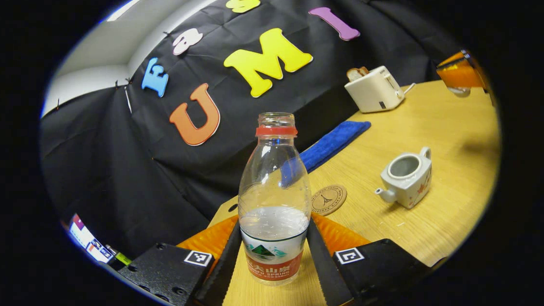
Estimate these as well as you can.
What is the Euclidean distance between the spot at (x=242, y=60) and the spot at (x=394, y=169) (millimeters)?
749 millimetres
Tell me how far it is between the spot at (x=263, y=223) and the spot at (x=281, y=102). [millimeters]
630 millimetres
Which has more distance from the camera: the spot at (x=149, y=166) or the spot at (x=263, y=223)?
the spot at (x=149, y=166)
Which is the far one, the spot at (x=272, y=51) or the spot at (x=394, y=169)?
the spot at (x=272, y=51)
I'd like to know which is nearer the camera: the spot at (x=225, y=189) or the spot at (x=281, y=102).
the spot at (x=281, y=102)
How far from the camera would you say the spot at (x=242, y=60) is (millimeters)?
606 millimetres
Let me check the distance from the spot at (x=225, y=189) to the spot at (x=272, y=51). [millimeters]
844 millimetres
